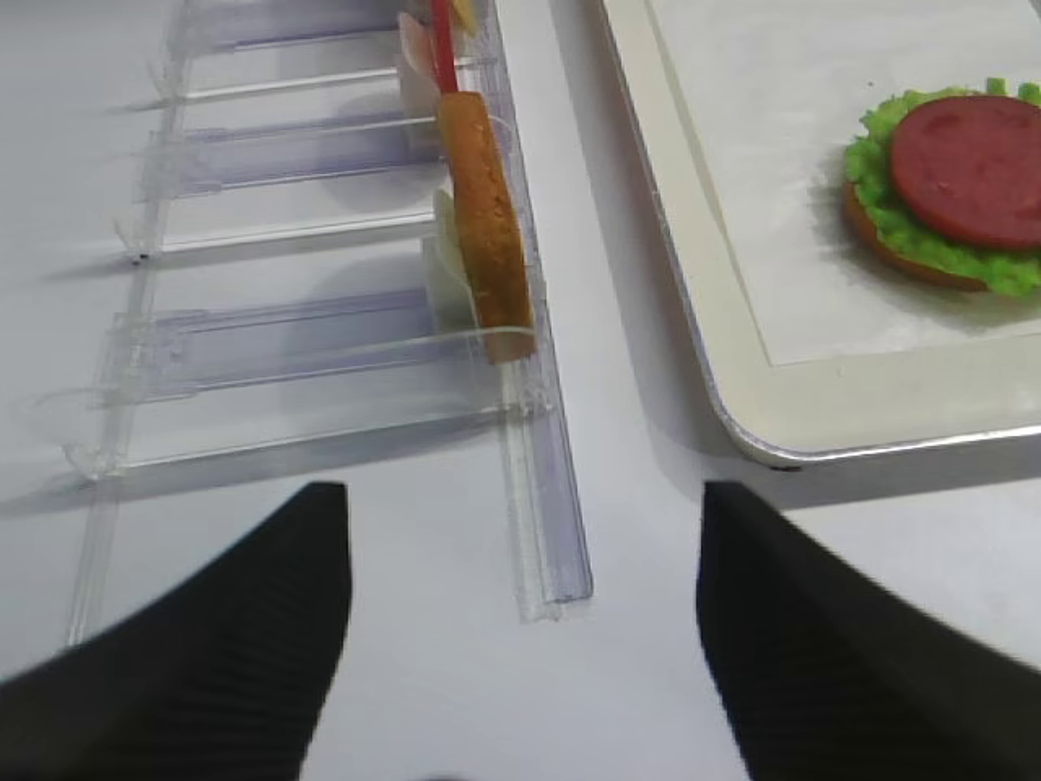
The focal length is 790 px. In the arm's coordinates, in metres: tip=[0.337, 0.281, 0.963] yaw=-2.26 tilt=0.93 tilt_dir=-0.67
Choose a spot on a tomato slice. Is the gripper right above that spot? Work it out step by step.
Tomato slice: at (976, 147)
Spot straight below the gripper: (536, 702)
Offset right in the picture ≈ 0.189 m
Offset up in the picture ≈ 0.210 m
Picture right, in the arm's axes = (cos(yaw), sin(yaw)) = (cos(-2.26), sin(-2.26)) = (-0.636, -0.772)
Picture up, in the arm's axes = (-sin(yaw), cos(yaw)) = (0.772, -0.636)
Move = offset right × picture right + offset up × picture up = 0.189 × (-0.636, -0.772) + 0.210 × (0.772, -0.636) = (0.042, -0.279) m
Goal = tip + move = (0.337, 0.281) + (0.042, -0.279) = (0.379, 0.002) m
Distance to move = √(0.042² + (-0.279)²) = 0.282 m
Lined up (within 0.02 m)? 0.282 ≥ 0.02, so no
